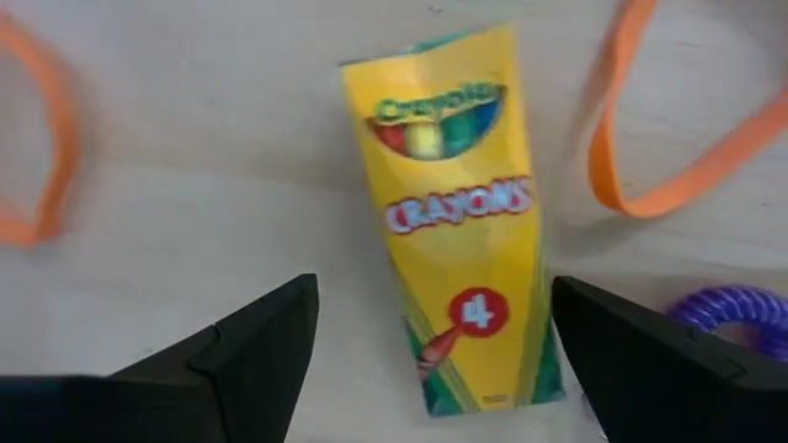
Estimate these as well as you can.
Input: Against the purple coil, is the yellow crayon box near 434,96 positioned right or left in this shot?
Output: left
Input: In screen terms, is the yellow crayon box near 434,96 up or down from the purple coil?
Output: up
